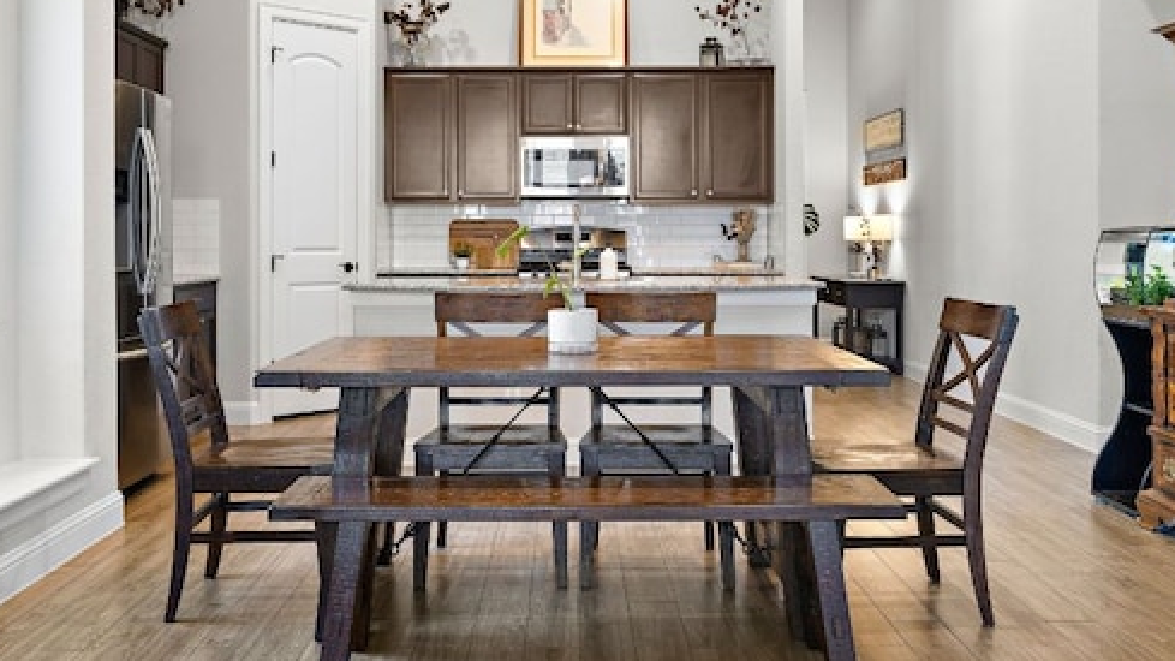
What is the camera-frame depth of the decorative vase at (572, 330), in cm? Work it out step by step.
Opposite edges: (546, 330), (598, 330)
Actual size parallel to the image plane ~ 14.4 cm
Size in the image = 598 - 546 = 52 px
Focal length ~ 1170 px
Distance = focal length * actual size / size in the image = 1170 * 14.4 / 52 = 324.0 cm
